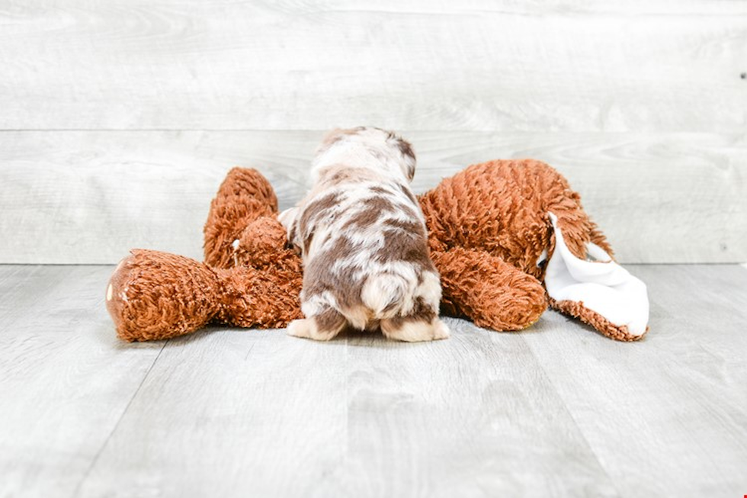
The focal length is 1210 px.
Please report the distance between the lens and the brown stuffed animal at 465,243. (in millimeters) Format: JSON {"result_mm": 1080}
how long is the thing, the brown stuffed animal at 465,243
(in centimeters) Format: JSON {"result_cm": 43.0}
